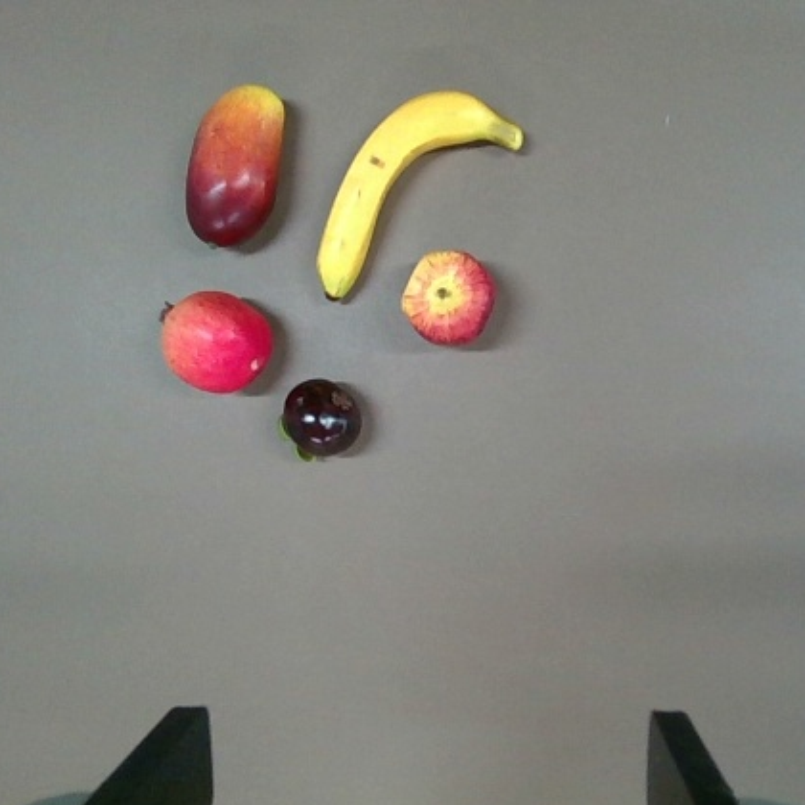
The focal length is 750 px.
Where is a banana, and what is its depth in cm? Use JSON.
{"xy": [428, 123], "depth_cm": 54.5}
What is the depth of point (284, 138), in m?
0.587
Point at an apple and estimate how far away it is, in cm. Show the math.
Location: (451, 288)
Edge pixels: (428, 340), (470, 256)
Span in the image = √((470 - 428)² + (340 - 256)²) = 94 px
Real span ≈ 6.7 cm
Distance from the camera = focal length × real span / span in the image = 750 × 6.7 / 94 = 53.5 cm
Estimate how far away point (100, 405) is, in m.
0.623
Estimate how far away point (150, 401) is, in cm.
62.0
